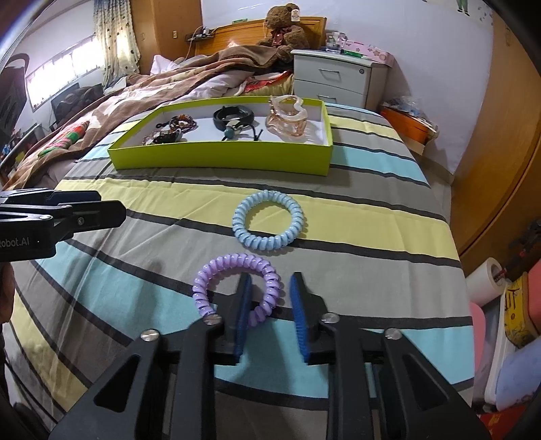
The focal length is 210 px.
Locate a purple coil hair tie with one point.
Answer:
[232,263]

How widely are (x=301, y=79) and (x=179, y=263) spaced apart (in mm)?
1064

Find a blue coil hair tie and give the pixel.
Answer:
(269, 220)

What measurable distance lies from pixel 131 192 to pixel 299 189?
0.18 meters

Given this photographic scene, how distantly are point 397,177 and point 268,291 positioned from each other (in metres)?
0.18

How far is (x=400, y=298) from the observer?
0.376 ft

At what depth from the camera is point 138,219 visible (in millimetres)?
167

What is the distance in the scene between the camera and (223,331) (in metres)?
0.07

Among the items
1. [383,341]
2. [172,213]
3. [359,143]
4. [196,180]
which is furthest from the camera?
[359,143]

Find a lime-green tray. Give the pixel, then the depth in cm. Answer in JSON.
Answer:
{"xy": [220, 159], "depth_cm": 19.5}

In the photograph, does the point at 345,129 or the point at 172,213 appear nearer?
the point at 172,213

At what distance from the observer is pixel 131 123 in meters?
0.35

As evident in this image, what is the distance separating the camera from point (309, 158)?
7.12 inches

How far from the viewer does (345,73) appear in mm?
691

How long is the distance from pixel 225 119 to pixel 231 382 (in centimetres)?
32.3

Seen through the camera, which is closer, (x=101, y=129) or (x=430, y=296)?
(x=430, y=296)

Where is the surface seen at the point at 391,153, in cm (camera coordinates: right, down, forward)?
(16.1, -9.7, 22.6)

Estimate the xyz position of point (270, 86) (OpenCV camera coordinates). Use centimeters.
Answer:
(0.7, -68.9, 84.8)

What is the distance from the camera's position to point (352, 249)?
14.1 cm

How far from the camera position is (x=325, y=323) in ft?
0.25
